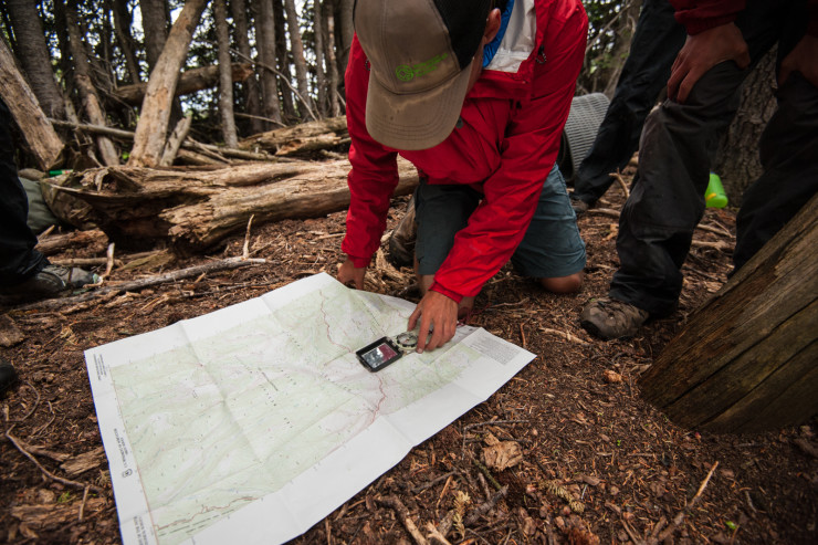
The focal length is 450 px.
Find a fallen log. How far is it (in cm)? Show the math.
Location: (213, 197)
Edge pixels: (61, 190), (416, 184)
Size in the image = √((416 − 61)² + (190 − 184)²) = 355 px
Real size ≈ 157.6 cm
Depth = focal length × real size / size in the image = 450 × 157.6 / 355 = 199.8 cm
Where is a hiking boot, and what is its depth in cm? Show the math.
Location: (611, 318)
Edge pixels: (579, 315), (647, 318)
Size in the image = √((647 − 579)² + (318 − 315)²) = 68 px
Real size ≈ 19.8 cm
Depth = focal length × real size / size in the image = 450 × 19.8 / 68 = 131.0 cm
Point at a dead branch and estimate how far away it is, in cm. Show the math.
Location: (142, 284)
Edge pixels: (13, 311), (265, 260)
Size in the image = √((265 − 13)² + (311 − 260)²) = 257 px
Real size ≈ 94.0 cm
Depth = focal length × real size / size in the image = 450 × 94.0 / 257 = 164.6 cm
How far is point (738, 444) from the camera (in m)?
0.994
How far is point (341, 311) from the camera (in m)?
1.361
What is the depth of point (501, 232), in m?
1.205
